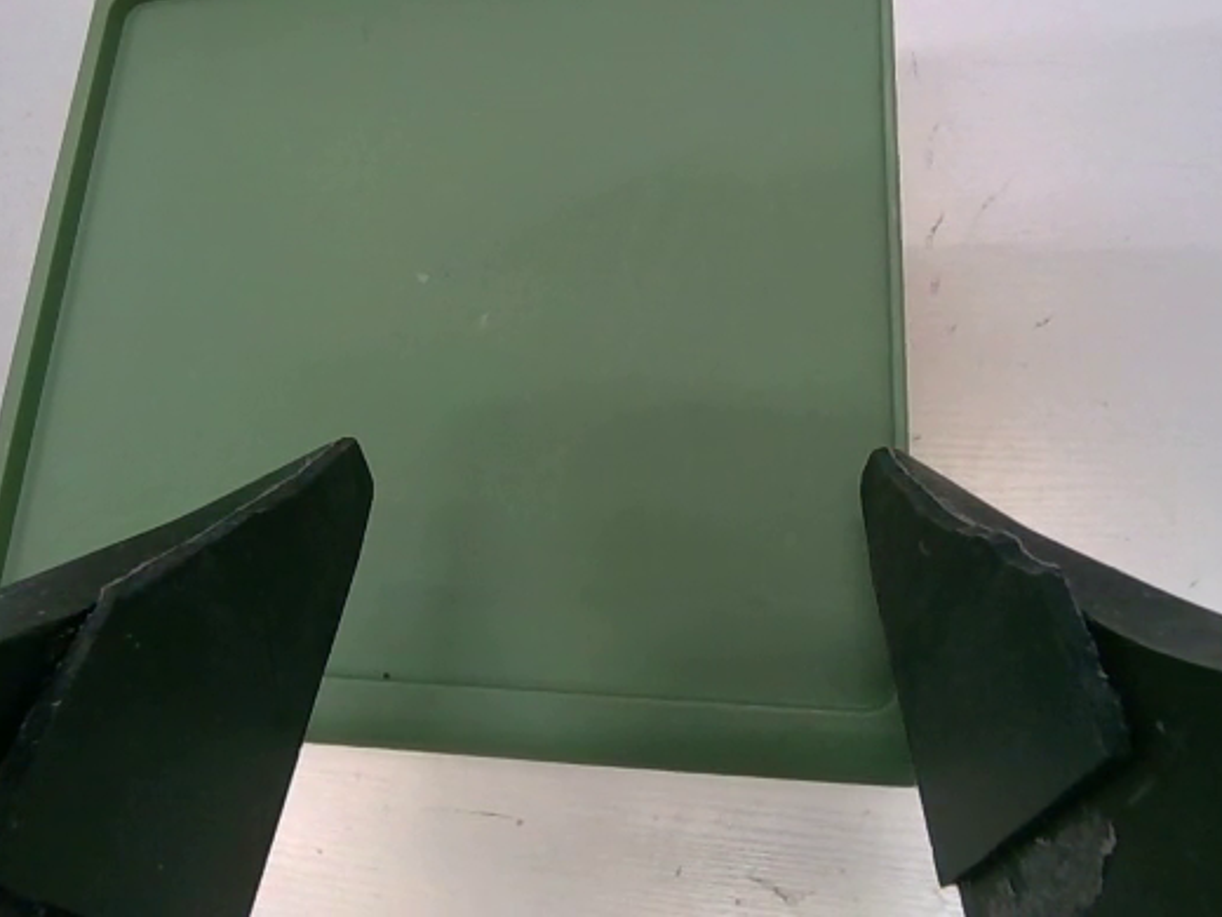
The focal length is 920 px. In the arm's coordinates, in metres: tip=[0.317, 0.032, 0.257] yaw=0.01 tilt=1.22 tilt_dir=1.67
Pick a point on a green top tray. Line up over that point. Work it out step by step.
Green top tray: at (466, 212)
Spot straight below the gripper: (643, 492)
Error right in the image: about -0.039 m
Error up in the image: about 0.060 m
Image right, in the arm's axes = (cos(yaw), sin(yaw)) = (cos(0.01), sin(0.01)) = (1.000, 0.010)
Image up, in the arm's axes = (-sin(yaw), cos(yaw)) = (-0.010, 1.000)
Move = error right * image right + error up * image up = -0.039 * (1.000, 0.010) + 0.060 * (-0.010, 1.000) = (-0.040, 0.060) m
Goal = tip + move = (0.317, 0.032) + (-0.040, 0.060) = (0.277, 0.092) m
Distance to move = sqrt((-0.040)^2 + 0.060^2) = 0.072 m
Lined up to begin with (within 0.02 m)? 0.072 >= 0.02, so no
